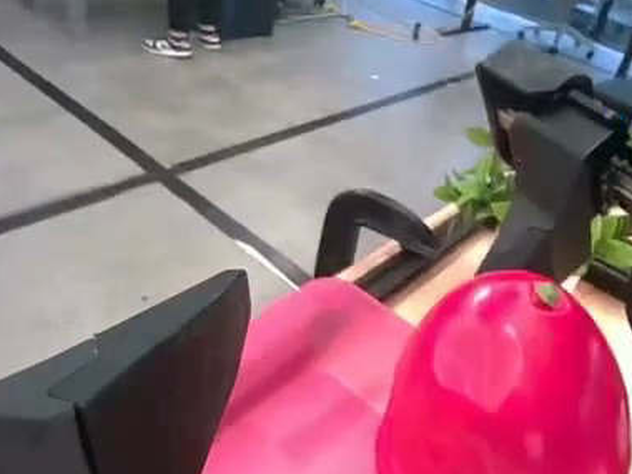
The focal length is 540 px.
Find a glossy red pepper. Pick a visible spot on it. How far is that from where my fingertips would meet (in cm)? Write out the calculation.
Where the fingertips would meet: pixel (447, 292), depth ≈ 11.0 cm
Glossy red pepper: pixel (506, 419), depth ≈ 10.1 cm
Forward = object depth − fingertip depth = 10.1 − 11.0 = -0.9 cm
Right of the fingertips ≈ 1.0 cm
Down from the fingertips ≈ 2.3 cm
Straight-line distance = √(forward² + right² + down²) = √((-0.9)² + 1.0² + 2.3²) = 2.7 cm
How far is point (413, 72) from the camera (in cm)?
349.4
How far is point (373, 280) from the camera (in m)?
0.407
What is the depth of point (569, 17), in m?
4.243
